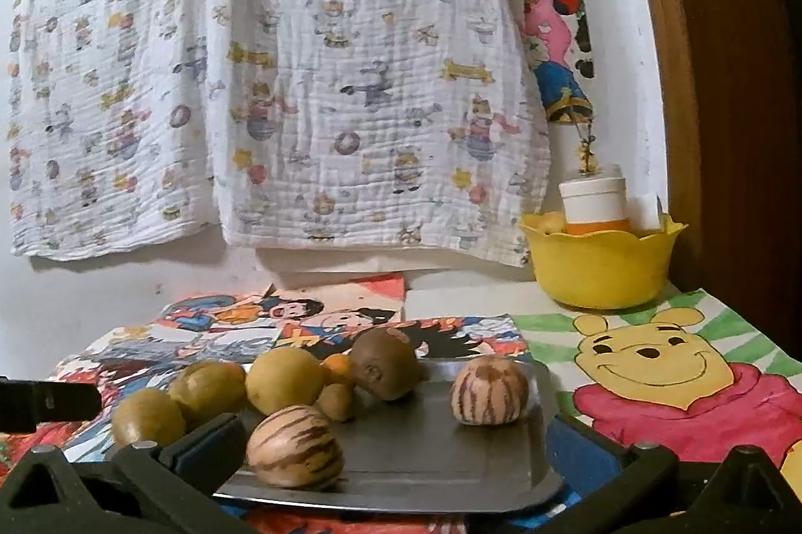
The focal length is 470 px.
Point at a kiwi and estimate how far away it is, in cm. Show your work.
Location: (385, 361)
Opposite edges: (369, 330), (398, 398)
Apparent size = √((398 − 369)² + (398 − 330)²) = 74 px
Physical size ≈ 5.7 cm
Depth = focal length × physical size / apparent size = 470 × 5.7 / 74 = 36.2 cm
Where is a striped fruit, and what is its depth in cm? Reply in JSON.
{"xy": [291, 451], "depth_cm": 22.7}
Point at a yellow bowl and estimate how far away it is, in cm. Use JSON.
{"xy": [607, 268], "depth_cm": 46.9}
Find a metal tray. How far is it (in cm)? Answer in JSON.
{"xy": [413, 459], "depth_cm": 28.2}
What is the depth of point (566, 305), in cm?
55.5
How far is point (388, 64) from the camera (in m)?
0.585
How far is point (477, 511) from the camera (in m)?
0.204
